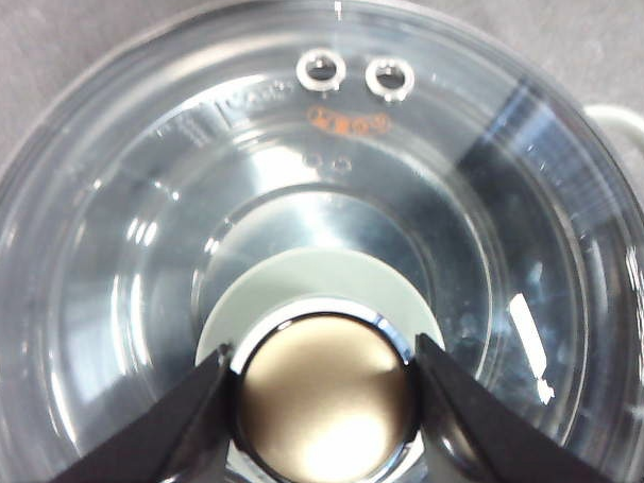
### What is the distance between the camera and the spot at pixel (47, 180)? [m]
0.172 metres

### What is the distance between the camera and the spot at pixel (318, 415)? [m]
0.110 metres

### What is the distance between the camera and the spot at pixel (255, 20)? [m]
0.172 metres

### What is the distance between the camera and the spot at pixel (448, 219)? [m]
0.263 metres

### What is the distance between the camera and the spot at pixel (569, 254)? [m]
0.193 metres

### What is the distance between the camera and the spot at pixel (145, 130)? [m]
0.185 metres

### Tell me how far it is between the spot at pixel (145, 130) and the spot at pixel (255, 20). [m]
0.058 metres

